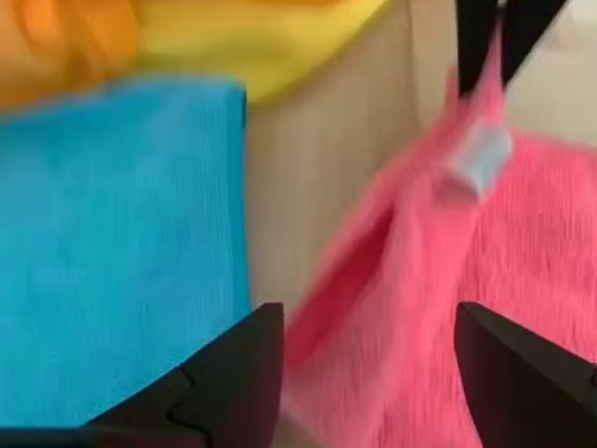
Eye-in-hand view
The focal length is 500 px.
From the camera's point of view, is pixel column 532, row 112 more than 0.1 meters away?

yes

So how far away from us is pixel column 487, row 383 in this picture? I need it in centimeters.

8.7 centimeters

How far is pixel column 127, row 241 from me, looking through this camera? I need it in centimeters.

17.0 centimeters

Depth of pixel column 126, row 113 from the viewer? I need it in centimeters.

18.7 centimeters

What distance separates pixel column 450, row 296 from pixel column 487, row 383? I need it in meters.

0.083 meters

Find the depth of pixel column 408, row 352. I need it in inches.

6.1 inches

